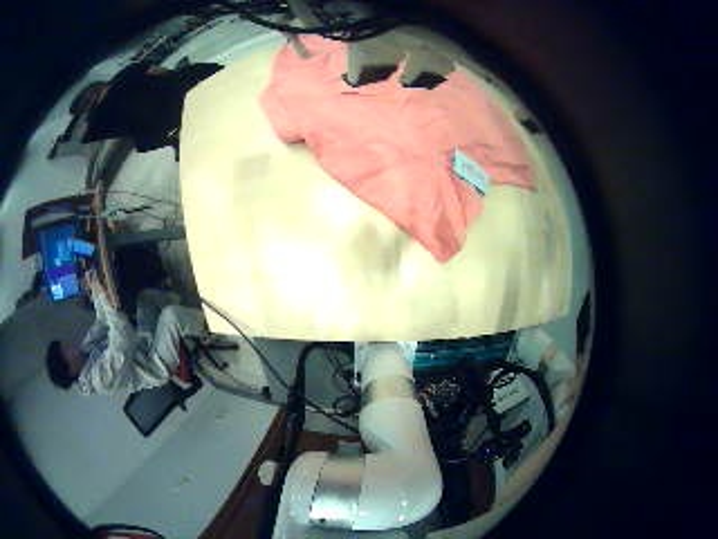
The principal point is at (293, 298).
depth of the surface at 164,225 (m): 1.375
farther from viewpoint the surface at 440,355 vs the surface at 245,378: surface at 245,378
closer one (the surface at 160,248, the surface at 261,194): surface at 261,194
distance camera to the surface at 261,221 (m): 0.289
